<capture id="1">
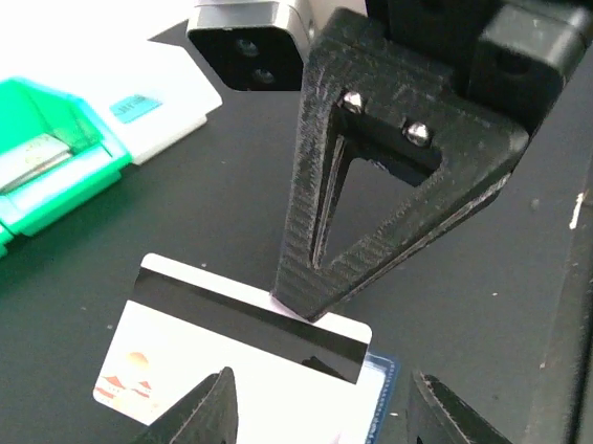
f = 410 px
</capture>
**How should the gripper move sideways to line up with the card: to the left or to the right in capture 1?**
left

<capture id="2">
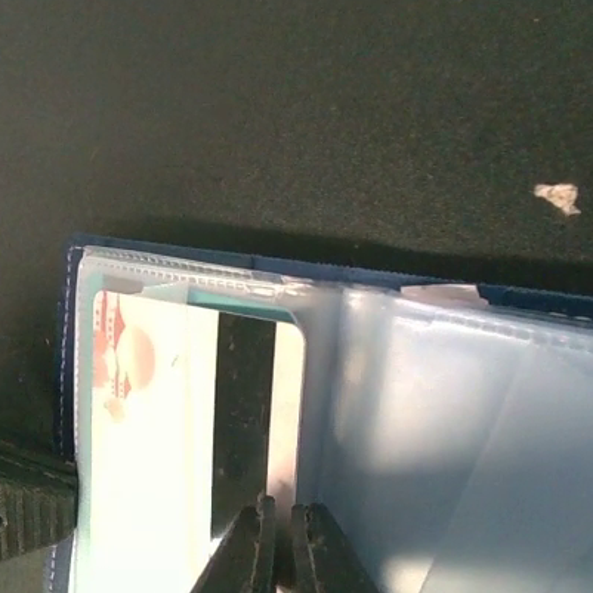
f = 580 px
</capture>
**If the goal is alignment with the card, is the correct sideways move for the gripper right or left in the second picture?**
left

